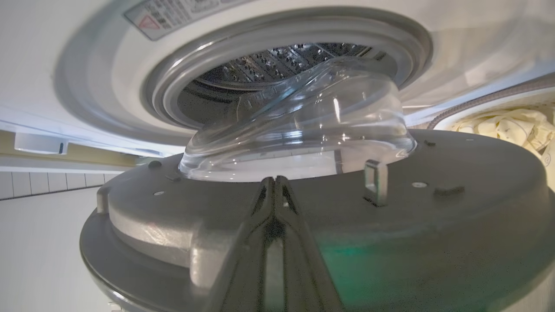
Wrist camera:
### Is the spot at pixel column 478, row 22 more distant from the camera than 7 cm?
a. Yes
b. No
a. Yes

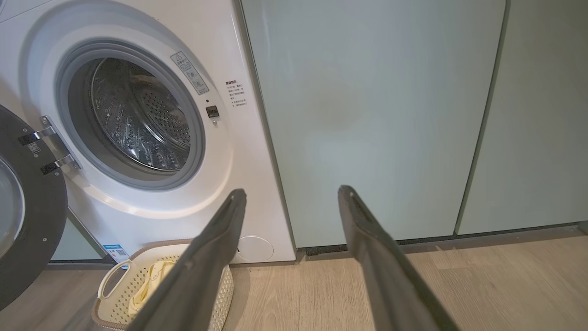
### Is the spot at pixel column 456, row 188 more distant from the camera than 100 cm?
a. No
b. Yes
a. No

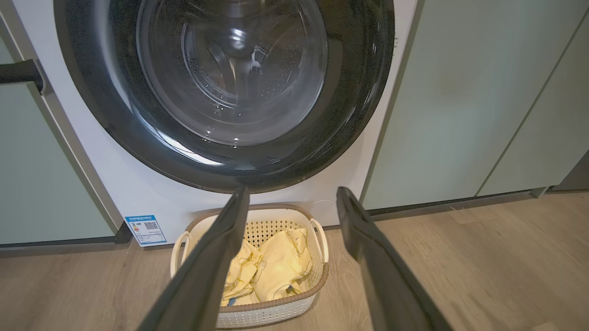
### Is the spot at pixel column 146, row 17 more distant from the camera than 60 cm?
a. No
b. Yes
a. No

